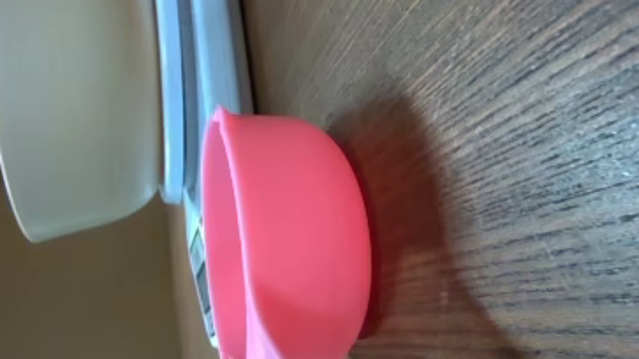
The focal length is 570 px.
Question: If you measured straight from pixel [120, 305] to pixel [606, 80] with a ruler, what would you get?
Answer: Approx. 102.5 centimeters.

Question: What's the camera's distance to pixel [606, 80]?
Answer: Approx. 6.9 centimeters.

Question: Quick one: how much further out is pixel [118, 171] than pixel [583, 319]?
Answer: Approx. 18.7 centimeters.

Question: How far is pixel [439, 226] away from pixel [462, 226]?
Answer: Approx. 0.8 centimeters.

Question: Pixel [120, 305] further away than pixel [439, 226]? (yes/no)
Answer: Yes.

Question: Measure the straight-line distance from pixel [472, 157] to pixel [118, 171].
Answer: Approx. 20.1 centimeters.

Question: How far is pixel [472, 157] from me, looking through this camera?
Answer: Approx. 9.7 centimeters.

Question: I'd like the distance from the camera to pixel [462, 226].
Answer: Approx. 10.1 centimeters.

